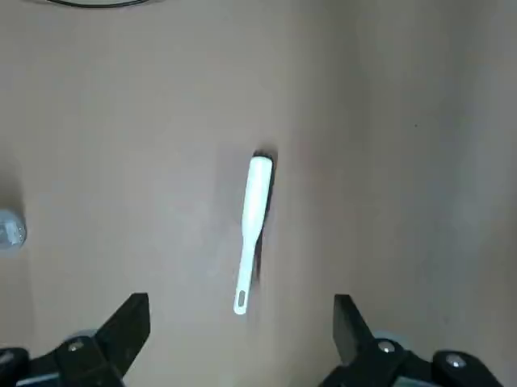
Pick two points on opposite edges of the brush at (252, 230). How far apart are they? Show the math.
True size ≈ 30.0 cm
Edge pixels: (240, 315), (264, 149)
Apparent size = √((264 - 240)² + (315 - 149)²) = 168 px
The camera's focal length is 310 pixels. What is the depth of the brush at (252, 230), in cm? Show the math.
Depth = focal length × true size / apparent size = 310 × 30.0 / 168 = 55.4 cm
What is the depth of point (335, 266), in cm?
61.5
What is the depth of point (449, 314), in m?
0.625
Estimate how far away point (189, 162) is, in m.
0.593
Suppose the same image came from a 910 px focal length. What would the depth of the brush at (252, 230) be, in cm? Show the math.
Depth = focal length × true size / apparent size = 910 × 30.0 / 168 = 162.5 cm
